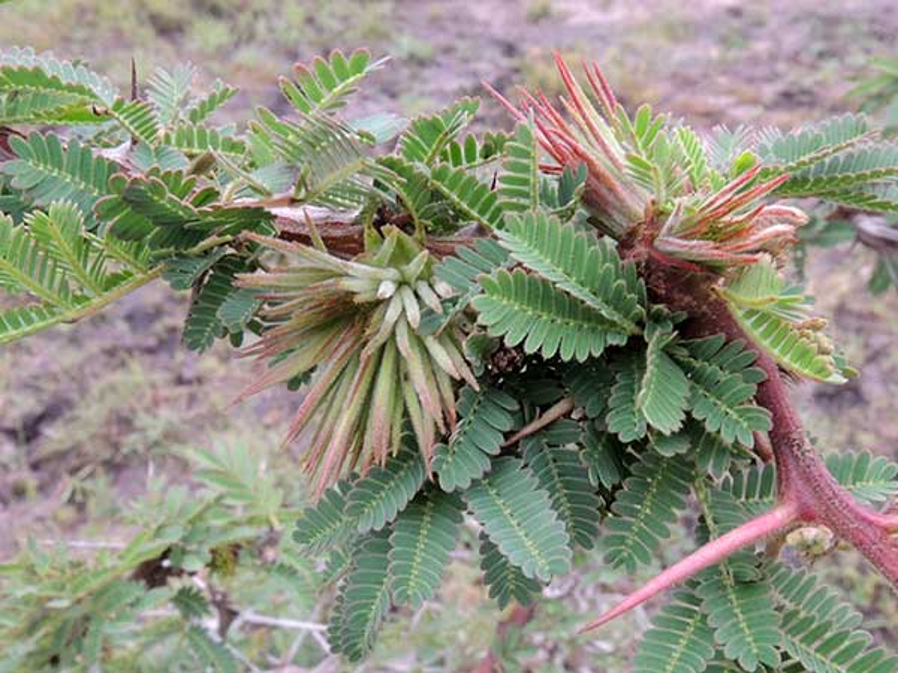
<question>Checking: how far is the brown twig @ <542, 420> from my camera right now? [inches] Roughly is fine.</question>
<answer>7 inches</answer>
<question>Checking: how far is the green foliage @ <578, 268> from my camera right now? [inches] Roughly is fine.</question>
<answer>6 inches</answer>
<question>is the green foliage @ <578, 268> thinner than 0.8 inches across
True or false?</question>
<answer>true</answer>
